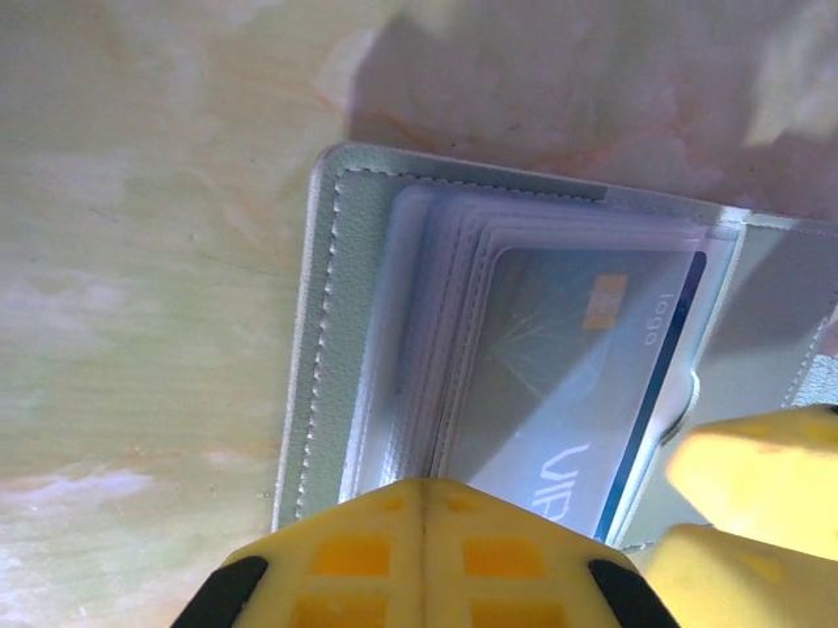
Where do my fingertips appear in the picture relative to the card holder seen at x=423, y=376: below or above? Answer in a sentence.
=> The fingertips appear below the card holder seen at x=423, y=376 in the picture.
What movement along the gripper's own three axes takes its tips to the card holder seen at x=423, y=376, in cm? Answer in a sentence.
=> From the current fingertip position, the card holder seen at x=423, y=376 is reached by moving 0.0 centimetres to the left, 2.2 centimetres up and 0.0 centimetres forward.
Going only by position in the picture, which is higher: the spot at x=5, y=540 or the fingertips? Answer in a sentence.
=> The fingertips are higher in the picture.
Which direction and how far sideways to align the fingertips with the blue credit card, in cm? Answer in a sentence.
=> To be in line with the blue credit card, the fingertips should slide 2.8 centimetres to the right.
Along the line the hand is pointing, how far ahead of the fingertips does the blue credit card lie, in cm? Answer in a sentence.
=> The axial distance from the jaws to the blue credit card is 1.3 centimetres.
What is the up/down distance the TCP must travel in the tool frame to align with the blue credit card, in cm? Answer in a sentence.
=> On the wrist cam picture, the blue credit card is away from where the fingers aim, vertically, by 2.3 centimetres up.
